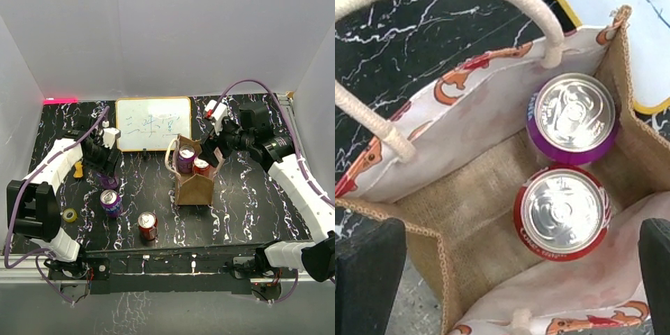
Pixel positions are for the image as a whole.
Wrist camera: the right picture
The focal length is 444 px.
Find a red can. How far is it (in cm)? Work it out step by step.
Location: (562, 211)
Edge pixels: (528, 247), (596, 180)
Apparent size = sqrt((596 - 528)^2 + (247 - 180)^2) = 95 px
Actual size ≈ 6.2 cm
Distance = focal length * actual size / apparent size = 444 * 6.2 / 95 = 29.0 cm
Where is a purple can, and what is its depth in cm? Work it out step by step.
Location: (572, 116)
Edge pixels: (542, 87), (606, 152)
Apparent size = sqrt((606 - 542)^2 + (152 - 87)^2) = 91 px
Actual size ≈ 6.2 cm
Distance = focal length * actual size / apparent size = 444 * 6.2 / 91 = 30.3 cm
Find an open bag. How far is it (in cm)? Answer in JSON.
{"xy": [468, 228], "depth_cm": 38.6}
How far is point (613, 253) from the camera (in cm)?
34.6
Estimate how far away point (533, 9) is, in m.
0.204
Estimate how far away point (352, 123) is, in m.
0.395
